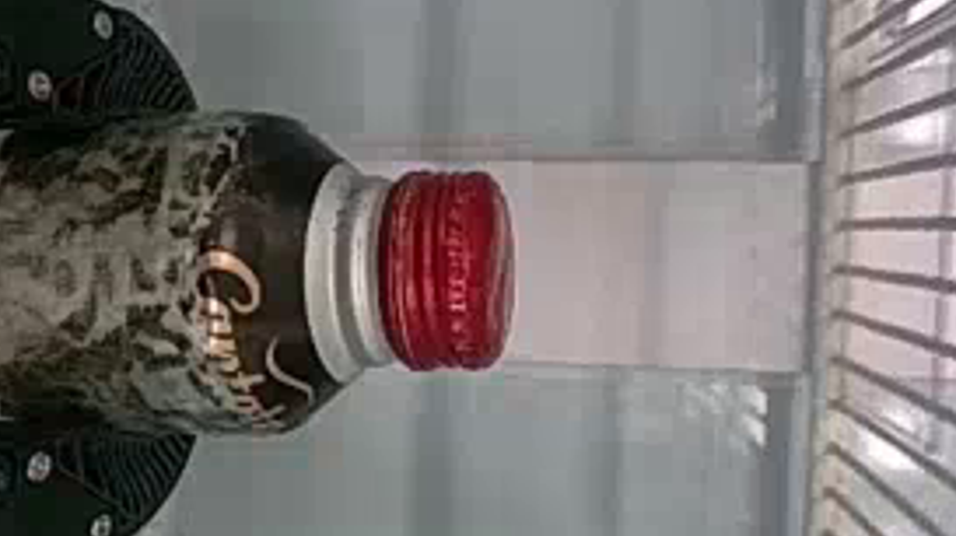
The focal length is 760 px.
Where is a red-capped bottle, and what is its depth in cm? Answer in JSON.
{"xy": [152, 275], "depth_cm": 12.2}
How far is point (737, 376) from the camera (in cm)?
31.6
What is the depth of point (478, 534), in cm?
34.4
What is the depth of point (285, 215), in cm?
12.4
